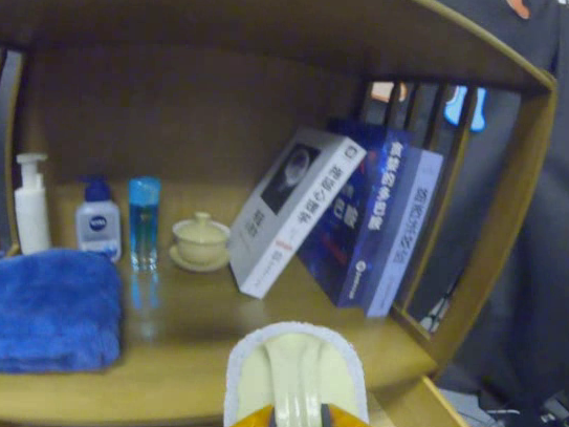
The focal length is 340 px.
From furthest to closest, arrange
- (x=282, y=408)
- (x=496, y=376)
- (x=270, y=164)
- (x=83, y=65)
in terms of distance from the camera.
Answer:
1. (x=496, y=376)
2. (x=270, y=164)
3. (x=83, y=65)
4. (x=282, y=408)

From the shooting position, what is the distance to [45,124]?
0.387 meters

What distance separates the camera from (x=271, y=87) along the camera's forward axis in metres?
0.490

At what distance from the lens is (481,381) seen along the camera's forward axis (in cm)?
89.1

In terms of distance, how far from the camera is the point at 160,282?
41.1 cm

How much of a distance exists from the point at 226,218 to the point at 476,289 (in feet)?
1.252

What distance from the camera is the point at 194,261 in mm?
438

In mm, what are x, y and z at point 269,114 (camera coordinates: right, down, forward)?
(-23, -174, 507)

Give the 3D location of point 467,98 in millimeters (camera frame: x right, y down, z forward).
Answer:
(207, -168, 343)

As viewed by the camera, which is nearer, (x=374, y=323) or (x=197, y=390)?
(x=197, y=390)

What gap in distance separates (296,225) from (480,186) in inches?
26.36

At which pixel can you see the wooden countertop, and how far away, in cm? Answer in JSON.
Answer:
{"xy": [170, 381], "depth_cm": 25.2}

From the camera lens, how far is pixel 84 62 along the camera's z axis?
37.4 centimetres

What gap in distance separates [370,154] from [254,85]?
0.723ft

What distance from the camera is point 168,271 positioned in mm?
440

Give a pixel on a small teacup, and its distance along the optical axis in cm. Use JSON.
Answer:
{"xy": [201, 239], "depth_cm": 42.6}

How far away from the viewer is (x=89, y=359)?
22.7 cm

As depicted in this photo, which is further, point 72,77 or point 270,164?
point 270,164

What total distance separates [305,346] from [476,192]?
85.8 centimetres

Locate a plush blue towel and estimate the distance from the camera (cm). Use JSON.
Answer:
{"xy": [35, 313], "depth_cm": 22.3}
